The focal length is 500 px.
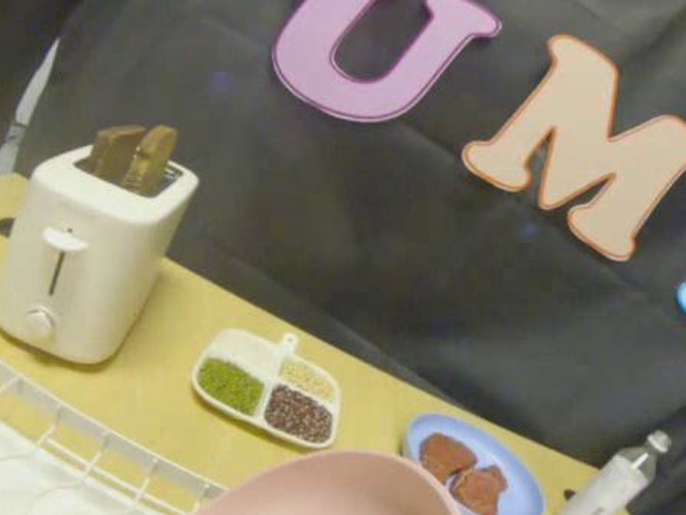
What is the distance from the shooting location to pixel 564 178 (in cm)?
74.7

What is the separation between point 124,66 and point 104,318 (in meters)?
0.599

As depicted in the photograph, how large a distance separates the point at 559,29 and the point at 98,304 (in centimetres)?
78.5

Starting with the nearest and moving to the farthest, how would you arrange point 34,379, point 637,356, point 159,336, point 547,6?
point 34,379 < point 159,336 < point 547,6 < point 637,356

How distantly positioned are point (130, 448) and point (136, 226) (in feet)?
0.692

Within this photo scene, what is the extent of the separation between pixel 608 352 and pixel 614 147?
0.421 m

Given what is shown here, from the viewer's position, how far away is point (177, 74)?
771 mm

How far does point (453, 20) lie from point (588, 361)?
0.720m

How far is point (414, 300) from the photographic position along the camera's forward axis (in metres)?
0.816

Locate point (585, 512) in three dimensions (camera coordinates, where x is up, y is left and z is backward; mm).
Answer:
(-362, -294, -492)

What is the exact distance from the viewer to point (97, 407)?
41.4 cm

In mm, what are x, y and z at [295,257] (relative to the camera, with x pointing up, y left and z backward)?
(2, 78, -824)

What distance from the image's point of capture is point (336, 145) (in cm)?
77.8

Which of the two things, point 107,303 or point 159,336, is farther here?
point 159,336

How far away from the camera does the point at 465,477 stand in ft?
1.697

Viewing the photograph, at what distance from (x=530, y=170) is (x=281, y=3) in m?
0.527

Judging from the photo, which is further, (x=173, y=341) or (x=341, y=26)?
(x=341, y=26)

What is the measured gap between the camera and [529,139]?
2.438 feet

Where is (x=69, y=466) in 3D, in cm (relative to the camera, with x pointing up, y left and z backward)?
(-16.0, 21.9, -30.6)

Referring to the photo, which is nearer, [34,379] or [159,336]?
[34,379]

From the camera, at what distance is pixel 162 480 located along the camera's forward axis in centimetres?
35.3

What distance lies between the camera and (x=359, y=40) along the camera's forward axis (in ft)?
2.423

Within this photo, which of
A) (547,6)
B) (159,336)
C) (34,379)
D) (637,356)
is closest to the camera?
(34,379)
